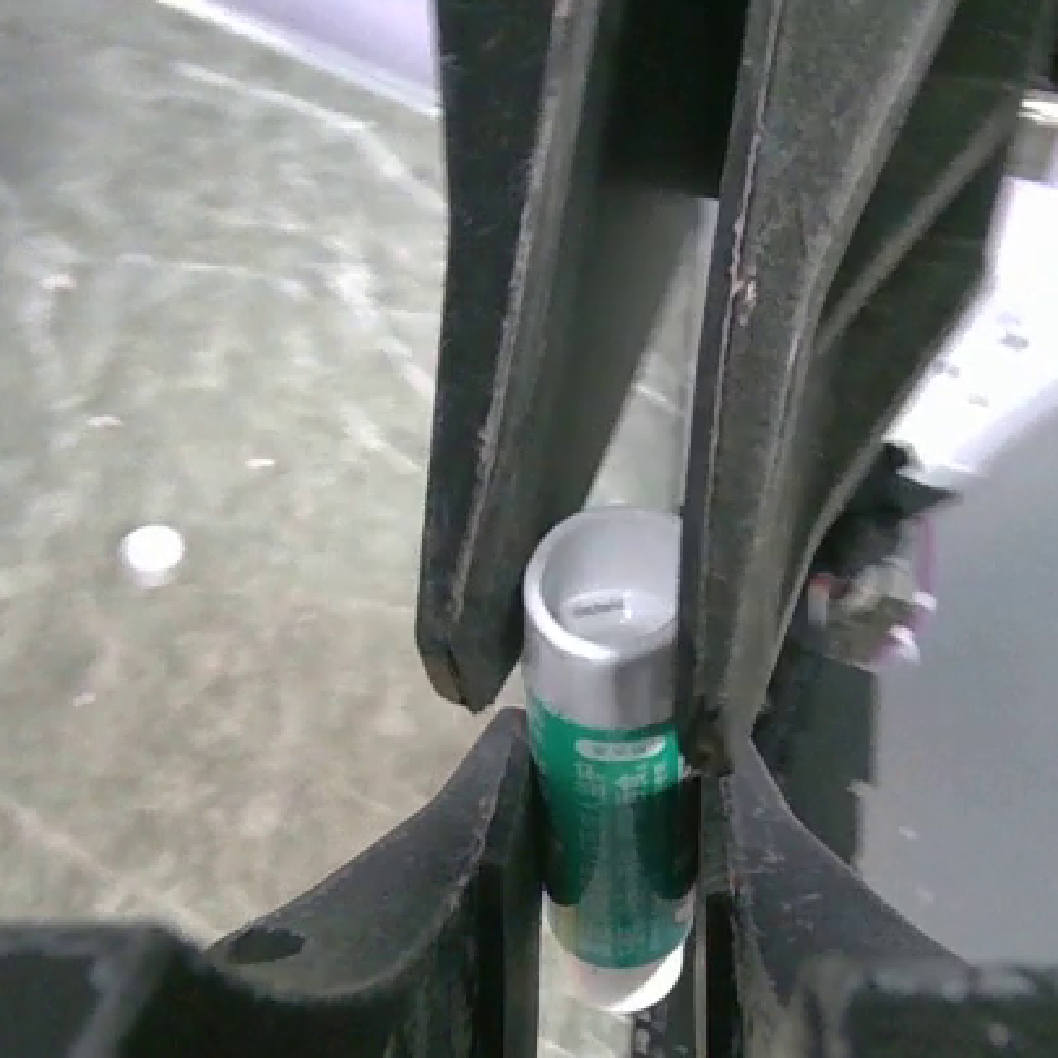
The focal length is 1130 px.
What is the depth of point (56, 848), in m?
0.425
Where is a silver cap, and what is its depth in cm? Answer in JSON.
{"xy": [595, 613], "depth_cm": 10.7}
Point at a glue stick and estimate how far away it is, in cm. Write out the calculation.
Location: (613, 809)
Endpoints: (535, 763), (681, 756)
Size in pixels = sqrt((681 - 535)**2 + (763 - 756)**2) = 146 px
Physical size ~ 1.5 cm
Distance from the camera = focal length * physical size / size in pixels = 1130 * 1.5 / 146 = 11.6 cm
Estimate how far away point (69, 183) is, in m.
0.534
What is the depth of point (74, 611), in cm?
46.0
